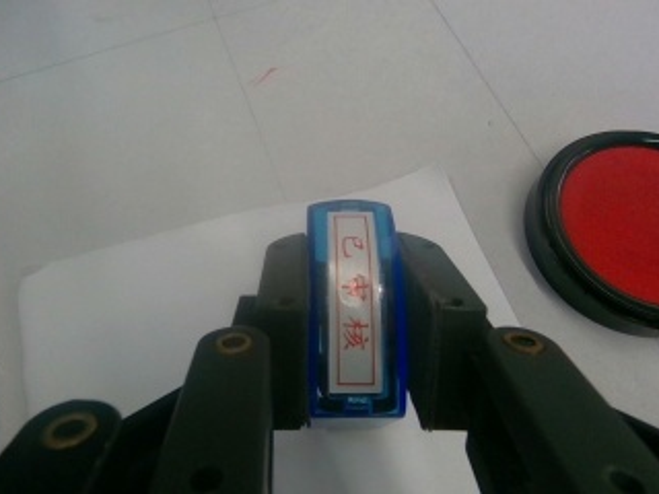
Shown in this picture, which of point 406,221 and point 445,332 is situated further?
point 406,221

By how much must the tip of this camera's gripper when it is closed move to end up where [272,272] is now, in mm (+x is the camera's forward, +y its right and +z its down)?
(-27, -15, -1)

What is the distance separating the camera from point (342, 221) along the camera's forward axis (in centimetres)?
9.2

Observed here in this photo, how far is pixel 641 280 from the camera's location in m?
0.136

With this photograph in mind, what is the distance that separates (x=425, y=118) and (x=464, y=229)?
0.161 feet

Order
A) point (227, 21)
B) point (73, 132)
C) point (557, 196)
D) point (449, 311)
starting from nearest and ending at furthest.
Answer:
point (449, 311) → point (557, 196) → point (73, 132) → point (227, 21)

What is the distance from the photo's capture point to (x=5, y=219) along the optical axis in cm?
15.8

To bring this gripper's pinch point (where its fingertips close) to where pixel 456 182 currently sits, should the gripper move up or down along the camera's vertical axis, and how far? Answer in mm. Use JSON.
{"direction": "up", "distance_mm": 30}

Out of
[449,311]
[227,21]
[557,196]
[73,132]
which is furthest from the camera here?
[227,21]

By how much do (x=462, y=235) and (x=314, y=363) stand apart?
3.51 inches

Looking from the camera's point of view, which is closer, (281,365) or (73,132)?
(281,365)

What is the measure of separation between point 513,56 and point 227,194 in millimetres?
129

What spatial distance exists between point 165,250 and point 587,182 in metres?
0.142

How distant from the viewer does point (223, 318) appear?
14.3 cm

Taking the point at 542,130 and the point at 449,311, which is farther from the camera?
the point at 542,130

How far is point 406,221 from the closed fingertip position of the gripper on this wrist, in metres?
0.050

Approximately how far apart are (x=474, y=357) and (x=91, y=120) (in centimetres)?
17.0

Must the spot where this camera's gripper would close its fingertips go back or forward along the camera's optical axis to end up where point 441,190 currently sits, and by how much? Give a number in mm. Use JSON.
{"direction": "forward", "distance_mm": 48}

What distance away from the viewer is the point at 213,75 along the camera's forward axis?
0.182 meters

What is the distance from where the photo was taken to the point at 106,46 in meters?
0.188

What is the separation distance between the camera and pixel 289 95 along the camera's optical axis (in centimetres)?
17.8

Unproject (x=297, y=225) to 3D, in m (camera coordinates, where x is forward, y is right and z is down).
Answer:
(0.156, -0.011, -0.008)

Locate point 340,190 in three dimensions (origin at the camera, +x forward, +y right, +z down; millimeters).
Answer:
(162, 4, -20)

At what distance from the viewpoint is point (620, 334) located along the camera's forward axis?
0.142 m

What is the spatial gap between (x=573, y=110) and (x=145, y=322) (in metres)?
0.175

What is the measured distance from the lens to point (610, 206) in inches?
5.75

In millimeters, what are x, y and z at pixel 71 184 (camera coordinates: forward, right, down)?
(163, -97, -24)
